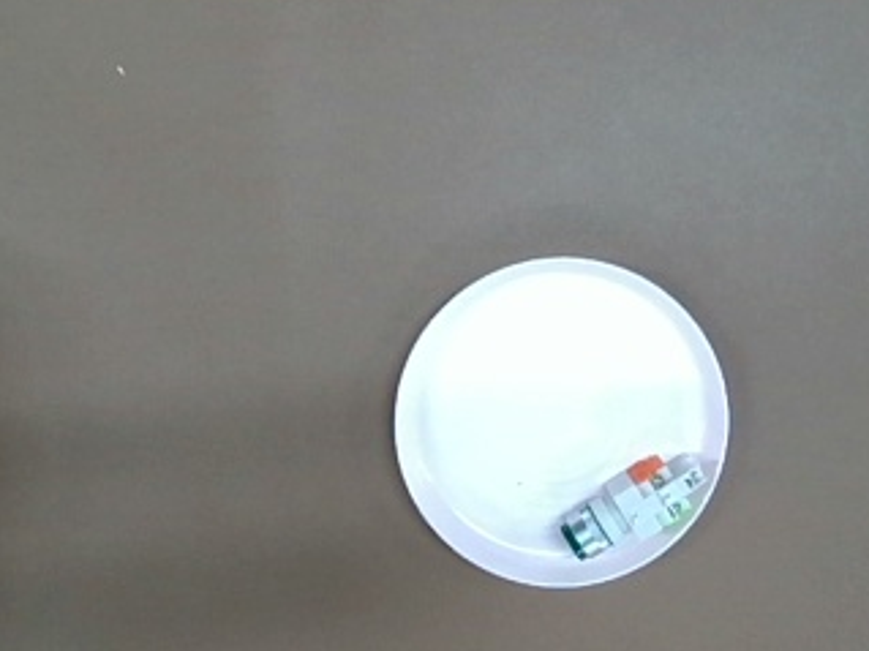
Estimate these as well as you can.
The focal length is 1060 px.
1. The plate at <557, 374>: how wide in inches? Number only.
7.3
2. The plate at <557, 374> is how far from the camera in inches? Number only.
23.4
